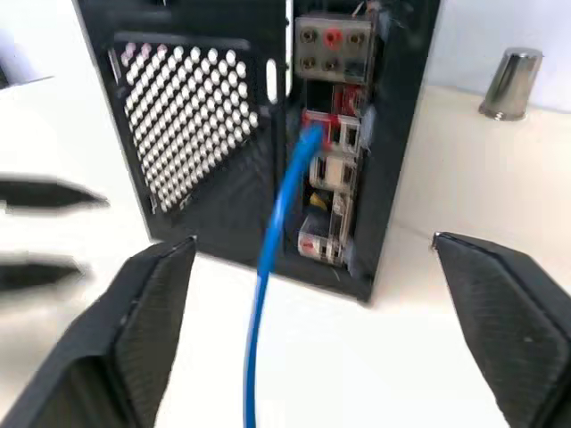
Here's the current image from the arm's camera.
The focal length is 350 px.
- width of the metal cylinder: 5 cm
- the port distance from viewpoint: 19 cm
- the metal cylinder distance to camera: 44 cm
